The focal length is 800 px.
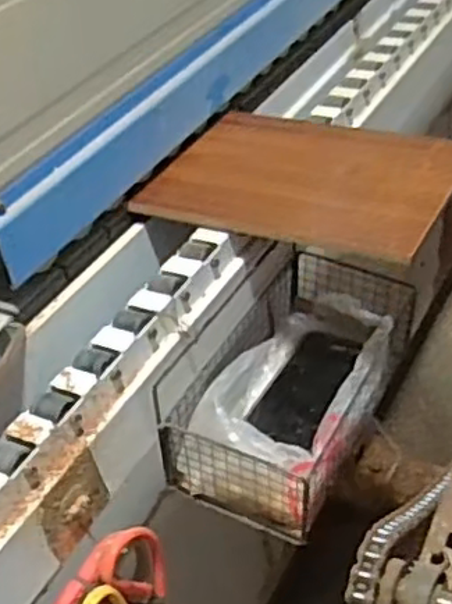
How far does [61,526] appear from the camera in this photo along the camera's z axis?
56.6 centimetres

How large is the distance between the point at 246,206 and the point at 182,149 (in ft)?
0.44

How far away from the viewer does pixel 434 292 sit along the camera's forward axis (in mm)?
1873

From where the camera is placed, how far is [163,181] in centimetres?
79.2

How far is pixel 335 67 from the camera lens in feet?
3.54

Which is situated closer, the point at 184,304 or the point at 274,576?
the point at 184,304

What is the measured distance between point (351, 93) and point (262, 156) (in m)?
0.18

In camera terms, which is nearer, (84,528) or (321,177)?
(84,528)

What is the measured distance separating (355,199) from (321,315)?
0.16 m

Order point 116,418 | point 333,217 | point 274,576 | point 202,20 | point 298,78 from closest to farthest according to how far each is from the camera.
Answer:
point 116,418, point 333,217, point 202,20, point 298,78, point 274,576

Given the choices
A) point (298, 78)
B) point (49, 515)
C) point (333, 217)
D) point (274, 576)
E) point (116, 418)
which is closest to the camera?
point (49, 515)

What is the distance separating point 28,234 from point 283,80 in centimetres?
46.8

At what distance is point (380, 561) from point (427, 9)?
0.78 meters

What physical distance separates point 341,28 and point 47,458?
0.78 meters

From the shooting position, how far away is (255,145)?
82.4 cm

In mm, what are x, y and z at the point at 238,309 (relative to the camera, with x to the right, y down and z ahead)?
(12, 7, 737)

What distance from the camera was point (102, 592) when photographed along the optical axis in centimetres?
58.4

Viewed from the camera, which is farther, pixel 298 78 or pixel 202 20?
pixel 298 78

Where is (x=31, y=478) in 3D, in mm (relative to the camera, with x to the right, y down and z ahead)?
(-131, 119, 541)

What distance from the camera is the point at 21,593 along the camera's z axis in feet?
1.78

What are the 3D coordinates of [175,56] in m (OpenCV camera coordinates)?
(-0.046, -0.231, 0.794)

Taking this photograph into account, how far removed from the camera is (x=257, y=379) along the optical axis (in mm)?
770

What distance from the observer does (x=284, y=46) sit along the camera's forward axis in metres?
0.98
